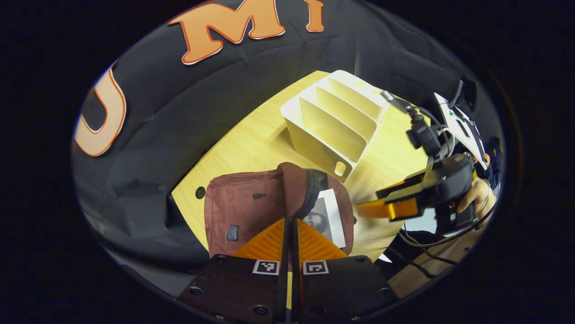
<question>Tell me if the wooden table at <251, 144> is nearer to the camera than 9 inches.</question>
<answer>nope</answer>
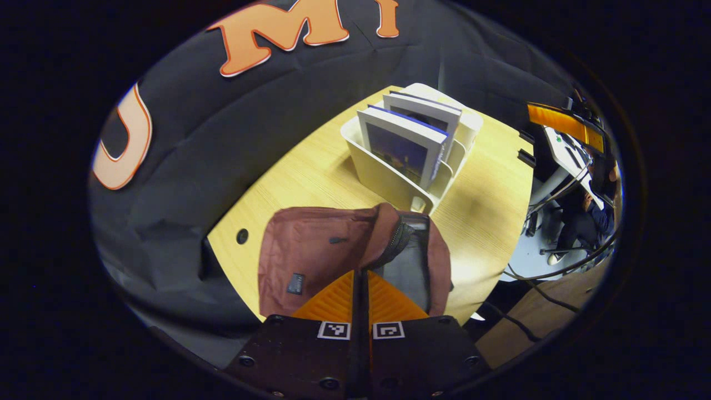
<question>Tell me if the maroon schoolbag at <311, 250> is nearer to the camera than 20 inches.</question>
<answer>yep</answer>
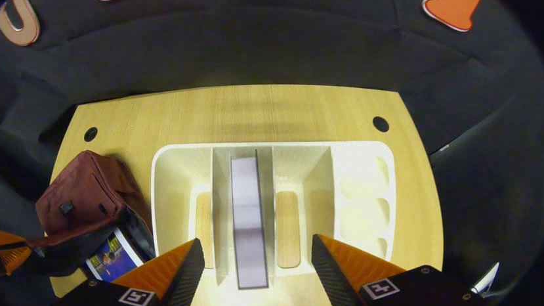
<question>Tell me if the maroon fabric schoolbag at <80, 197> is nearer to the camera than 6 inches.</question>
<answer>nope</answer>
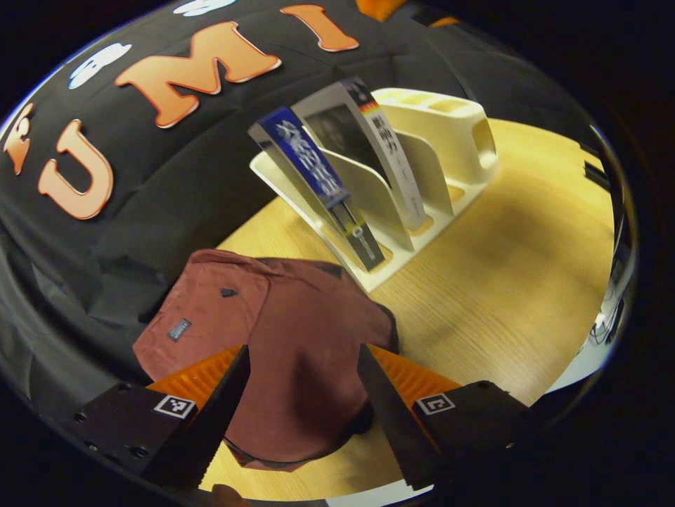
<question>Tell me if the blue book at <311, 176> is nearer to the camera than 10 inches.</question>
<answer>yep</answer>
